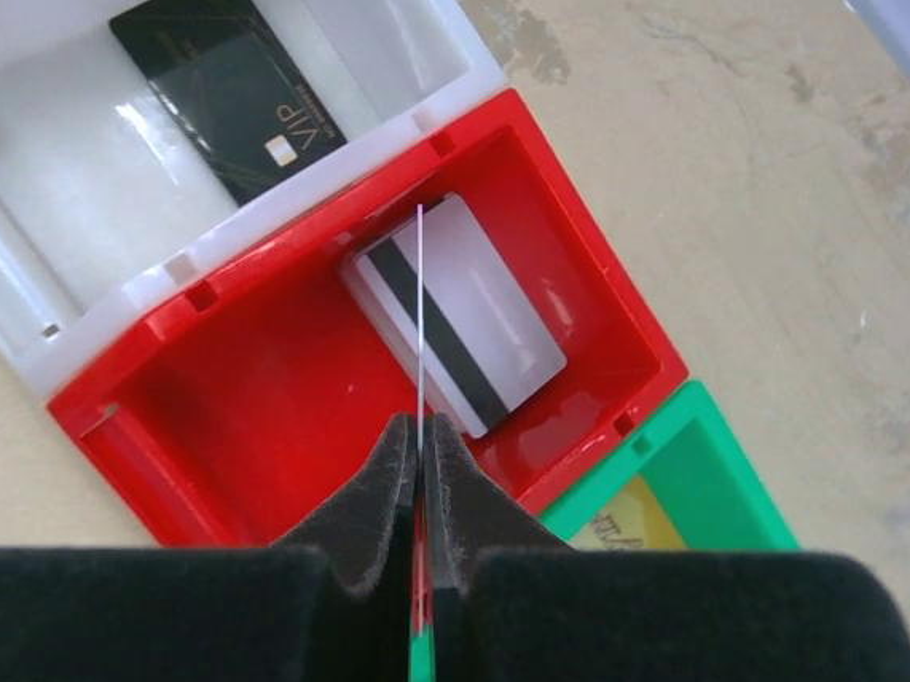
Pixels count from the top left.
Q1. In the camera's frame, what displacement brings the grey card near (477, 321) to where the red bin near (217, 408) is? Give left/right, up/down and forward/back.
(a) left: 10 cm, down: 3 cm and back: 1 cm (b) right: 10 cm, down: 3 cm and back: 1 cm (c) right: 10 cm, up: 3 cm and back: 1 cm (d) left: 10 cm, up: 3 cm and back: 1 cm
A1. a

Q2. Is the claw currently positioned left of the black card near (230, 82)?
(a) No (b) Yes
A2. a

Q3. The grey card near (477, 321) doesn't move. Which way, right or left, does the green bin near (727, 472) need to travel in the image to reach it?
(a) right (b) left
A3. b

